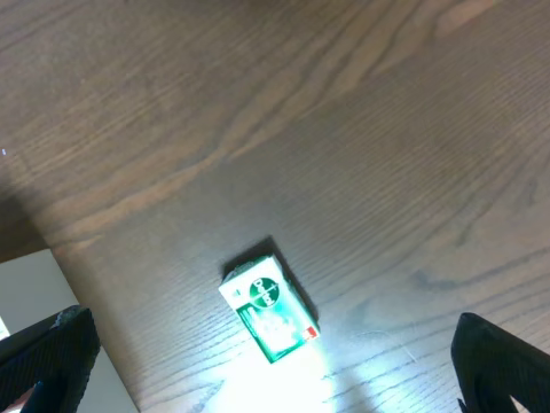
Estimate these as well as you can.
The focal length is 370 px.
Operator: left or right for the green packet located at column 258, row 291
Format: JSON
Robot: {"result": "left"}
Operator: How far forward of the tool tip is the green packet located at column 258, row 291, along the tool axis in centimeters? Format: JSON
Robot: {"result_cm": 19.4}
